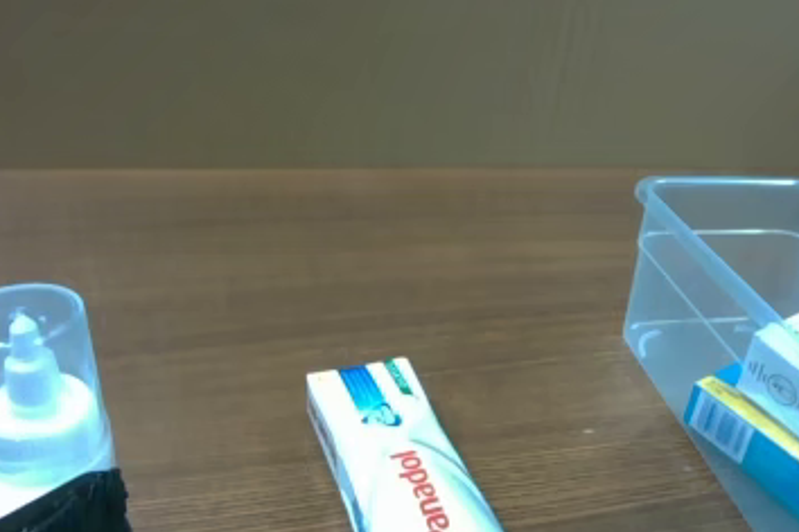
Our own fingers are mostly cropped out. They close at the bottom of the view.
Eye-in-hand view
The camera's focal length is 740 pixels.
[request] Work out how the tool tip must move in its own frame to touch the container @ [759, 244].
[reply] 16.3 cm right, then 11.8 cm down, then 32.6 cm forward
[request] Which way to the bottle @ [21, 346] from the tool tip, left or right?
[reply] left
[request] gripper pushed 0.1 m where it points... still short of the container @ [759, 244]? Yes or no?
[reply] yes
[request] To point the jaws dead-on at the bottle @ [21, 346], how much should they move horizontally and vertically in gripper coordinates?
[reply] 11.6 cm left, then 2.9 cm down
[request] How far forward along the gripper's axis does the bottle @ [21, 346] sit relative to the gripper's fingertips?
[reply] 8.2 cm
